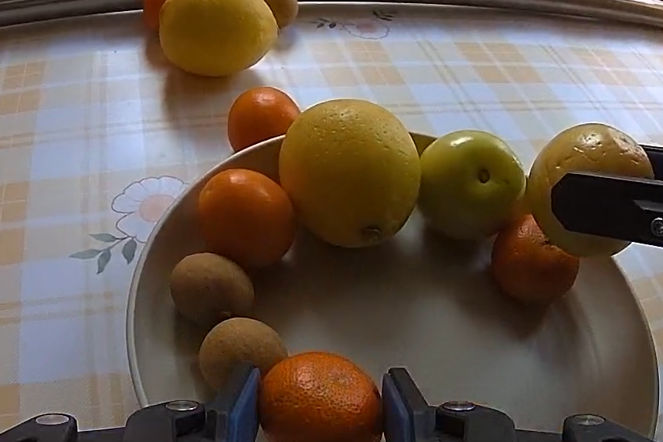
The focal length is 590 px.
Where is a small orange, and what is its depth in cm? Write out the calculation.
Position in the image: (246, 217)
Endpoints: (199, 194), (293, 242)
Span in the image = √((293 - 199)² + (242 - 194)²) = 106 px
Actual span ≈ 3.9 cm
Depth = focal length × actual span / span in the image = 590 × 3.9 / 106 = 21.7 cm
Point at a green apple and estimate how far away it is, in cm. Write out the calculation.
Position in the image: (473, 184)
Endpoints: (468, 240), (475, 131)
Span in the image = √((475 - 468)² + (240 - 131)²) = 109 px
Actual span ≈ 4.5 cm
Depth = focal length × actual span / span in the image = 590 × 4.5 / 109 = 24.4 cm
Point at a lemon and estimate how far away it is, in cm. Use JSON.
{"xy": [216, 26], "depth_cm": 28.6}
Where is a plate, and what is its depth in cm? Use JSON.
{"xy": [590, 378], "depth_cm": 21.6}
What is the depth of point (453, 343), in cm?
22.4
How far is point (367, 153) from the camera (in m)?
0.214
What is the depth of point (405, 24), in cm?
39.2
